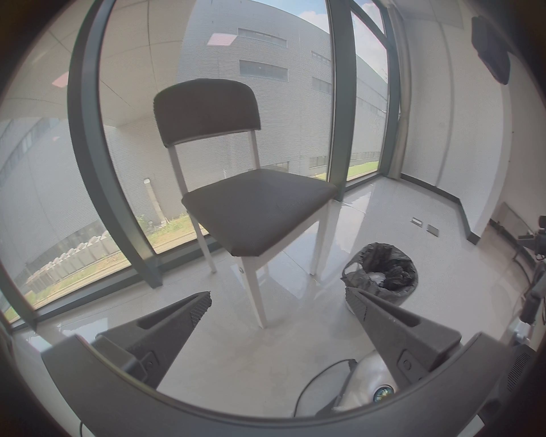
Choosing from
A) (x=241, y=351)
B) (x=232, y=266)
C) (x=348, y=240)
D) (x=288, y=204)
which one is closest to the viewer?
(x=288, y=204)

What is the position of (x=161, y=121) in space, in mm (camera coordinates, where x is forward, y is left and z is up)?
(315, 327, 285)

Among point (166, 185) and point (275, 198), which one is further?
point (166, 185)

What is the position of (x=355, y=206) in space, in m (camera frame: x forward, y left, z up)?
(1.219, -0.744, 0.108)

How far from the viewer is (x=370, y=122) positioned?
1.374 meters

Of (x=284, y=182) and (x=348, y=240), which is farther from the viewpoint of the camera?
(x=348, y=240)

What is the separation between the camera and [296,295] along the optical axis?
59.1 cm

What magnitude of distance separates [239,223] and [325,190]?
25.7 cm

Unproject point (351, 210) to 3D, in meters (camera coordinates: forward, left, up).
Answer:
(1.179, -0.681, 0.076)

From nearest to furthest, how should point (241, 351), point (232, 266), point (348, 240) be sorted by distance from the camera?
1. point (241, 351)
2. point (232, 266)
3. point (348, 240)

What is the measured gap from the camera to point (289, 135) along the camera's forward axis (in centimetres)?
87.8

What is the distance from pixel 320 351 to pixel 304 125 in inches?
48.31

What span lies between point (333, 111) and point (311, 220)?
111.0cm

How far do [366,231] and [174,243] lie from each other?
1.246 m

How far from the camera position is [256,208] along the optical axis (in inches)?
12.86

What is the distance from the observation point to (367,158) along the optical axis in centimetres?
168.3

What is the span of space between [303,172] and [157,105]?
1.007m

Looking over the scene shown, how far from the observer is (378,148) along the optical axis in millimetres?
1785

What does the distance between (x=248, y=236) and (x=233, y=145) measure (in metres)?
0.632

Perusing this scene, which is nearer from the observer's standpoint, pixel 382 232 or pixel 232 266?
pixel 232 266

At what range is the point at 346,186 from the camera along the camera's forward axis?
4.894 feet

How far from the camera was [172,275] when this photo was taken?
26.04 inches

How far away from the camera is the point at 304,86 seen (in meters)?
0.754
